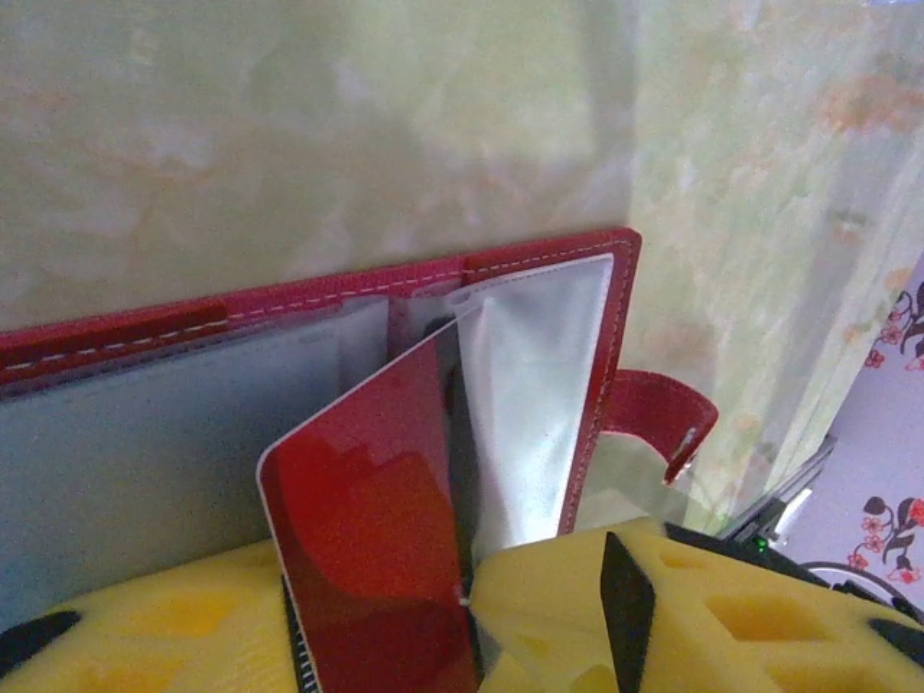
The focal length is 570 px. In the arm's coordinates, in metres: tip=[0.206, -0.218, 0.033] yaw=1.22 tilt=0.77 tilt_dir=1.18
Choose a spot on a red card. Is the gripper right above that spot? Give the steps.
Red card: pixel (368, 534)
Going straight down, the gripper lands at: (441, 501)
Offset right in the picture ~ -0.017 m
Offset up in the picture ~ 0.008 m, ignoring height (the point only appears below the landing spot because of the viewpoint)
Picture right, in the arm's axes = (cos(yaw), sin(yaw)) = (cos(1.22), sin(1.22)) = (0.344, 0.939)
Picture up, in the arm's axes = (-sin(yaw), cos(yaw)) = (-0.939, 0.344)
Move = offset right * picture right + offset up * picture up = -0.017 * (0.344, 0.939) + 0.008 * (-0.939, 0.344) = (-0.013, -0.013) m
Target = tip + move = (0.206, -0.218) + (-0.013, -0.013) = (0.193, -0.231) m
Distance to move = sqrt((-0.013)**2 + (-0.013)**2) = 0.018 m
Lined up (within 0.02 m)? 0.018 < 0.02, so yes
